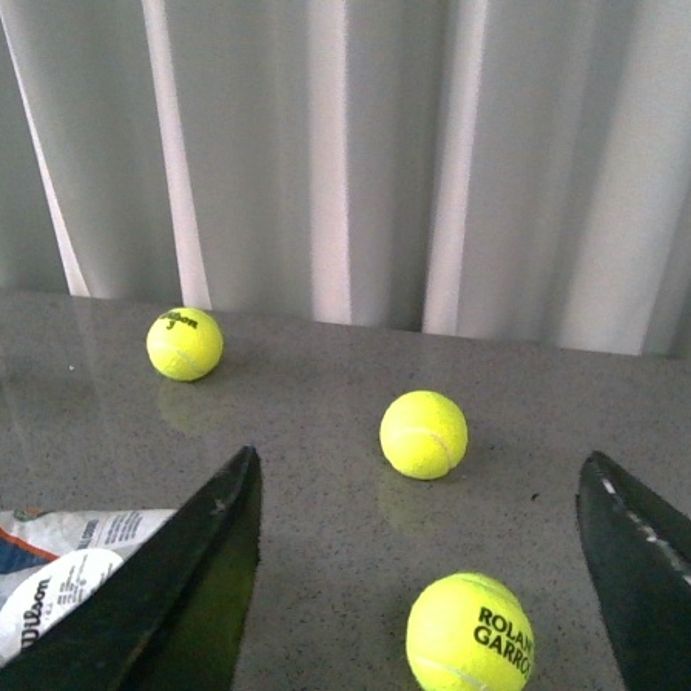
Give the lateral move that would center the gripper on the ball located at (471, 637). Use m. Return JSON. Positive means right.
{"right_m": 0.046}
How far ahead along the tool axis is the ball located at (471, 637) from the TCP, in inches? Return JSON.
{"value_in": 4.2}
